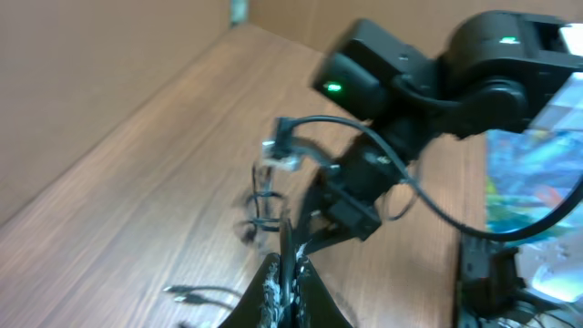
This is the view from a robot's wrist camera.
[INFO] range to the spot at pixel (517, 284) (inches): 15.3
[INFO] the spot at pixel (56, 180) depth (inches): 21.0
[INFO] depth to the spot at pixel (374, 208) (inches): 11.2
